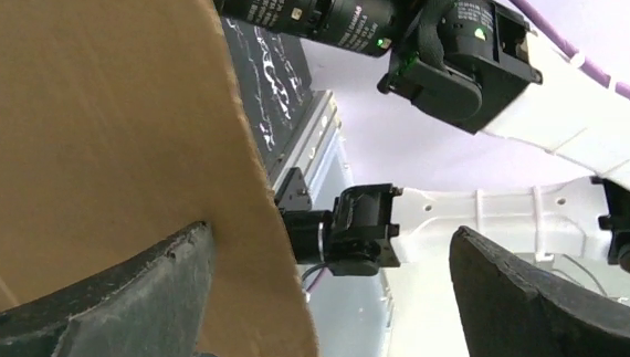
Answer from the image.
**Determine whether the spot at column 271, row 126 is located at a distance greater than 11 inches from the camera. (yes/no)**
yes

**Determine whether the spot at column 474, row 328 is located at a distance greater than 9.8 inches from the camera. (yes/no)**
no

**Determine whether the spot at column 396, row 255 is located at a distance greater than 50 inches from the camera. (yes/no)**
no

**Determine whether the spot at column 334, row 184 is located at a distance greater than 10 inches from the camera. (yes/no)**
yes

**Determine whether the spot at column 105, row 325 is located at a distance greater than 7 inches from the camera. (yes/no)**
no

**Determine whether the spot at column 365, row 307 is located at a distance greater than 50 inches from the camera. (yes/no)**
no

